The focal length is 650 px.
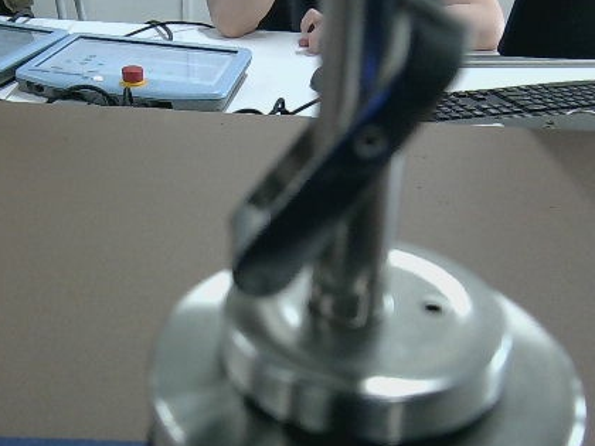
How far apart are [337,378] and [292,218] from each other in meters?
0.04

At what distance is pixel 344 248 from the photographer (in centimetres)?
14.9

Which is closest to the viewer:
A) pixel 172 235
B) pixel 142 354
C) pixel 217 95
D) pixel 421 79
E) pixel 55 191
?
pixel 421 79

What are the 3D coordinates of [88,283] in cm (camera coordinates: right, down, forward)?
(-12.3, 3.6, 37.8)

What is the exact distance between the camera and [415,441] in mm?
143

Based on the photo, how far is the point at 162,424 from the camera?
0.15 metres

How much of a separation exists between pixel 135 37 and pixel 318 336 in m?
0.99

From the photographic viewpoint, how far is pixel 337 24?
0.430 ft

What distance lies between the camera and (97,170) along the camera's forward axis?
50.2cm

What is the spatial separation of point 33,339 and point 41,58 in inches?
28.06

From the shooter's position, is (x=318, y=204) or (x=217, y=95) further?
(x=217, y=95)

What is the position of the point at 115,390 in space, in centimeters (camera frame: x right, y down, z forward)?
(-8.8, 8.1, 30.8)

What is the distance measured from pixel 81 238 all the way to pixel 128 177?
90 mm

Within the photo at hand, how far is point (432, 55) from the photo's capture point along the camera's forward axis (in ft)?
0.41

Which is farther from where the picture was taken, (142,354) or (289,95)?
(289,95)

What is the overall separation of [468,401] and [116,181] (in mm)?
393

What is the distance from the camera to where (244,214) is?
0.507 feet

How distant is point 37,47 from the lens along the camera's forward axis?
977mm

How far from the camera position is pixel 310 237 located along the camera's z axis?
0.14m

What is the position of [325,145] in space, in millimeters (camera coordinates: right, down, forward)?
(6, -16, 137)

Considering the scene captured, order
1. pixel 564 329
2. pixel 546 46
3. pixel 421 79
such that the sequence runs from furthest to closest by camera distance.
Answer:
1. pixel 546 46
2. pixel 564 329
3. pixel 421 79

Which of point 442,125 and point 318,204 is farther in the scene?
point 442,125

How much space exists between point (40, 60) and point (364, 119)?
0.91 metres
